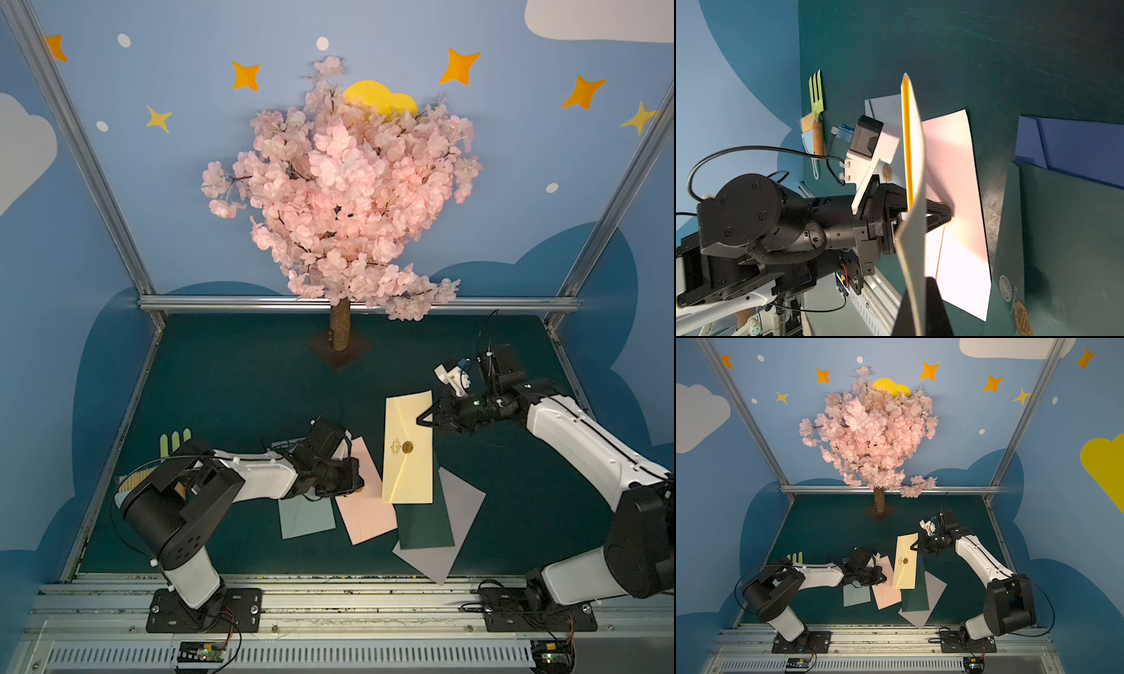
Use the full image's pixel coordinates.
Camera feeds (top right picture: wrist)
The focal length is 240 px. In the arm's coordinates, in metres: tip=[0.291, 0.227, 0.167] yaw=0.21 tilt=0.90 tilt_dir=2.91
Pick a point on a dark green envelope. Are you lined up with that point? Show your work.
Dark green envelope: pixel (1091, 252)
Going straight down, the gripper lands at: (1058, 206)
Offset right in the picture ≈ 0.025 m
Offset up in the picture ≈ -0.029 m
Picture right, in the arm's axes = (cos(yaw), sin(yaw)) = (cos(0.21), sin(0.21)) = (0.978, 0.208)
Picture up, in the arm's axes = (-sin(yaw), cos(yaw)) = (-0.208, 0.978)
Move = offset right × picture right + offset up × picture up = 0.025 × (0.978, 0.208) + (-0.029) × (-0.208, 0.978) = (0.030, -0.023) m
New position = tip + move = (0.291, 0.227) + (0.030, -0.023) = (0.321, 0.204) m
Length of the move = √(0.030² + (-0.023)²) = 0.038 m
Lined up (within 0.02 m)? 0.038 ≥ 0.02, so no
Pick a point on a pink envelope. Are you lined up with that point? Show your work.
Pink envelope: pixel (956, 163)
Going straight down, the gripper lands at: (1058, 206)
Offset right in the picture ≈ -0.106 m
Offset up in the picture ≈ 0.021 m
Picture right, in the arm's axes = (cos(yaw), sin(yaw)) = (cos(0.21), sin(0.21)) = (0.978, 0.208)
Picture up, in the arm's axes = (-sin(yaw), cos(yaw)) = (-0.208, 0.978)
Move = offset right × picture right + offset up × picture up = -0.106 × (0.978, 0.208) + 0.021 × (-0.208, 0.978) = (-0.108, -0.002) m
New position = tip + move = (0.291, 0.227) + (-0.108, -0.002) = (0.183, 0.225) m
Length of the move = √((-0.108)² + (-0.002)²) = 0.108 m
Lined up (within 0.02 m)? 0.108 ≥ 0.02, so no
